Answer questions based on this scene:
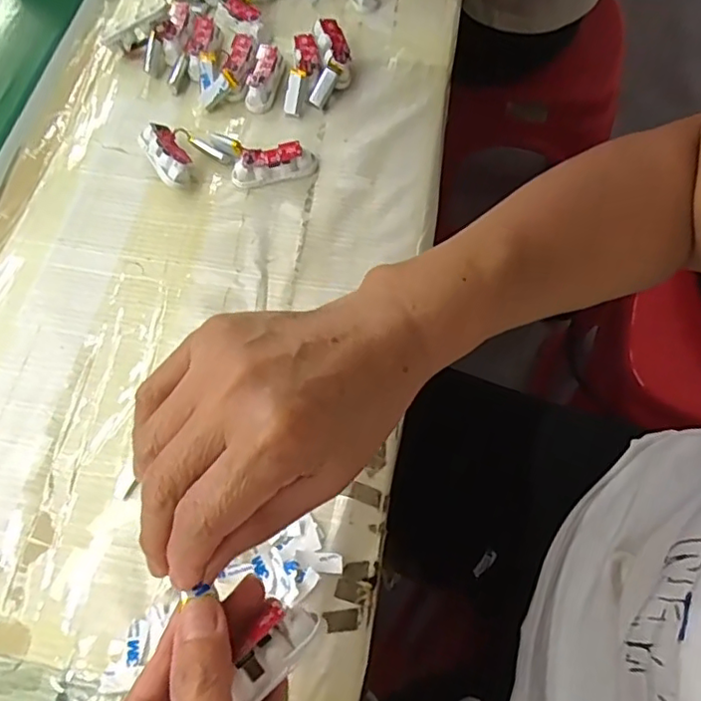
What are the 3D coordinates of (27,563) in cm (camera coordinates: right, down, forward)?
(-18.2, 12.0, 34.1)

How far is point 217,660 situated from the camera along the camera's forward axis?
21.9 cm

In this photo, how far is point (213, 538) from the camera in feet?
0.689

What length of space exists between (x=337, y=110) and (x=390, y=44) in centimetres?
8.1

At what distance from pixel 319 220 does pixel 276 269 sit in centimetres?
5.0

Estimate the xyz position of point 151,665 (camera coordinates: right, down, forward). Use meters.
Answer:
(-0.075, 0.119, 0.229)

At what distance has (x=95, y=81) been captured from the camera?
48.9 cm

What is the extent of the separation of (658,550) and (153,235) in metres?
0.385

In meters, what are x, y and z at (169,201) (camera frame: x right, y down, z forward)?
(-0.134, -0.111, 0.443)

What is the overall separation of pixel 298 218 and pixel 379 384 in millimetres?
227

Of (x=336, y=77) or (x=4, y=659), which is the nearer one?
(x=4, y=659)

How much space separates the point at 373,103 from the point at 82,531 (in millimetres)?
372

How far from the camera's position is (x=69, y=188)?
0.452 m

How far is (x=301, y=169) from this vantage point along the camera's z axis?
0.445 metres

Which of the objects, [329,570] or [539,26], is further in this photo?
[539,26]

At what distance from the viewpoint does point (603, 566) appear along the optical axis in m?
0.368

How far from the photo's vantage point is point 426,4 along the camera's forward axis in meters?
0.526

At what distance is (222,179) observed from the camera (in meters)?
0.449

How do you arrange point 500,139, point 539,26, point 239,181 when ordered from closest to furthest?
point 239,181 < point 539,26 < point 500,139

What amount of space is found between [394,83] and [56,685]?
46.4 centimetres

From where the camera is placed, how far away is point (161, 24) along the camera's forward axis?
49.5cm

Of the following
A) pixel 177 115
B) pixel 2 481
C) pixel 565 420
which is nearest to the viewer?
pixel 2 481

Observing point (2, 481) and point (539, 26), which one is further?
point (539, 26)
